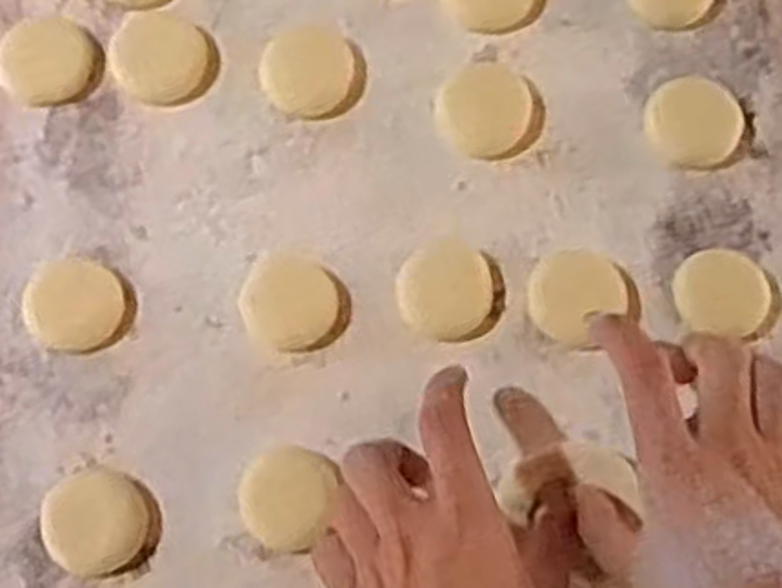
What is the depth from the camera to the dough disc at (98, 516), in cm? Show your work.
Edges: (39, 522), (157, 522)
Real size across the view: about 5.4 cm
Size in pixels = 157 - 39 = 118 px
Focal length: about 1110 px
Depth = focal length * real size / size in pixels = 1110 * 5.4 / 118 = 50.8 cm
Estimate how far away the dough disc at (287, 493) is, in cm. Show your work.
Edges: (287, 445), (287, 554)
Real size across the view: about 5.0 cm
Size in pixels = 554 - 445 = 109 px
Depth = focal length * real size / size in pixels = 1110 * 5.0 / 109 = 50.9 cm
